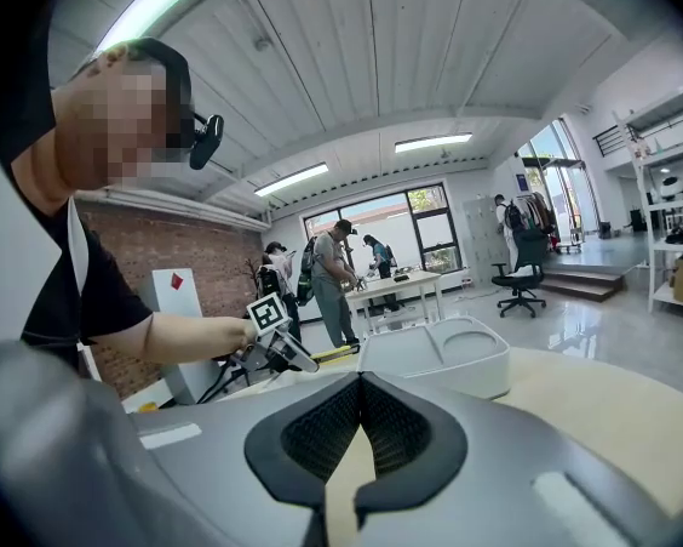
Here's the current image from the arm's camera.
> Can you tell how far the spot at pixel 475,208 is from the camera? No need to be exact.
roughly 3.01 metres
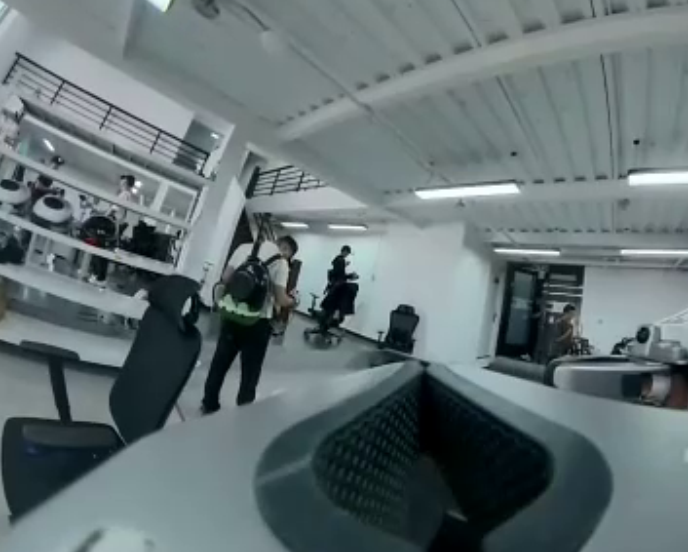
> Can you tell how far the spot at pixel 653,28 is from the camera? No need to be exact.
roughly 0.57 metres
